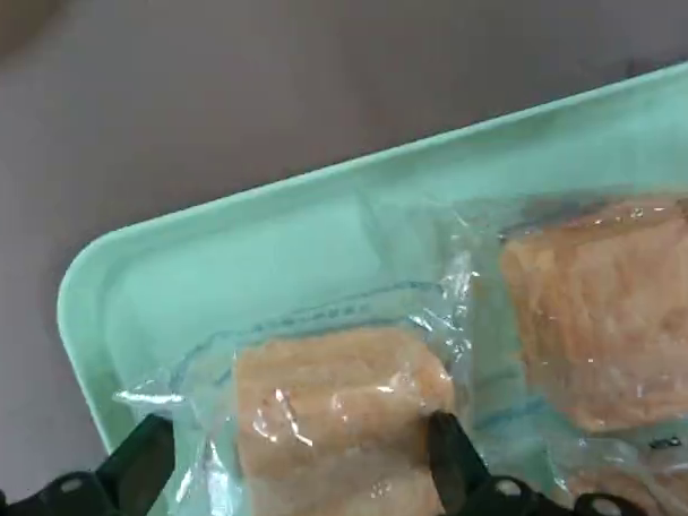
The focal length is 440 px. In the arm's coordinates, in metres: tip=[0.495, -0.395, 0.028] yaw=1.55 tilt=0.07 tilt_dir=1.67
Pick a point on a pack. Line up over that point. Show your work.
Pack: at (337, 390)
Where the gripper would land: (304, 420)
Offset right in the image ≈ 0.012 m
Offset up in the image ≈ 0.017 m
Image right, in the arm's axes = (cos(yaw), sin(yaw)) = (cos(1.55), sin(1.55)) = (0.021, 1.000)
Image up, in the arm's axes = (-sin(yaw), cos(yaw)) = (-1.000, 0.021)
Move = offset right × image right + offset up × image up = 0.012 × (0.021, 1.000) + 0.017 × (-1.000, 0.021) = (-0.017, 0.012) m
Goal = tip + move = (0.495, -0.395) + (-0.017, 0.012) = (0.478, -0.383) m
Distance to move = √((-0.017)² + 0.012²) = 0.021 m
Lined up before the move (within 0.02 m)? 0.021 ≥ 0.02, so no
